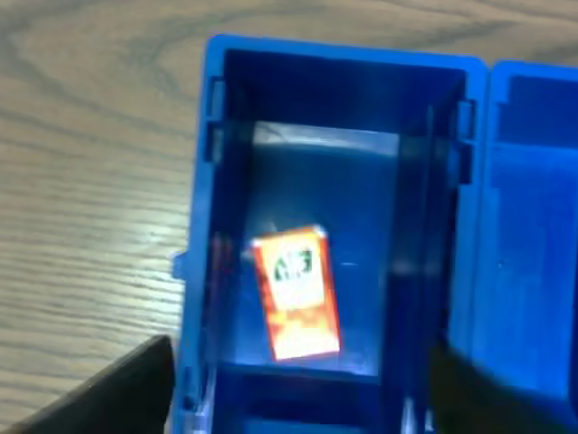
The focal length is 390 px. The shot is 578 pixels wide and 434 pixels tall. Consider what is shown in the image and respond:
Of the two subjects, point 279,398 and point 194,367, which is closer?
point 194,367

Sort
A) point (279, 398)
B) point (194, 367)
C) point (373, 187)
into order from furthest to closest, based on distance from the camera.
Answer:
1. point (373, 187)
2. point (279, 398)
3. point (194, 367)

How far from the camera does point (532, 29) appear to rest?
0.229m

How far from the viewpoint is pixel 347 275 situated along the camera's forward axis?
21.4 centimetres

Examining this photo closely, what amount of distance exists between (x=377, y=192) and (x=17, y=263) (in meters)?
0.203

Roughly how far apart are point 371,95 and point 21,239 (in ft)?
0.658

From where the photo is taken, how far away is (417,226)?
175mm

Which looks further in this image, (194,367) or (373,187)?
(373,187)

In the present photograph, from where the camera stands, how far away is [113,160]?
21.8 centimetres

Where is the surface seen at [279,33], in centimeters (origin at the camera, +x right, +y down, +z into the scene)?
(-0.5, -10.5, 22.3)

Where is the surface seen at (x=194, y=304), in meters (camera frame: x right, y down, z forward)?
(-0.030, 0.028, 0.126)

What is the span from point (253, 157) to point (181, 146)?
41 mm

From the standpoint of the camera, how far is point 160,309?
21.5 cm

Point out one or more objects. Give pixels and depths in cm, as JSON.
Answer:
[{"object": "orange candy", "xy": [299, 310], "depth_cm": 17.9}]

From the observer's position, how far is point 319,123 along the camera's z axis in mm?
213

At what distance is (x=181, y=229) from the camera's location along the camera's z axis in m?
0.218

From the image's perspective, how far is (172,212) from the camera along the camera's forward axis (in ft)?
0.715

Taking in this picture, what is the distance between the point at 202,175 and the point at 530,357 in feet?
0.675
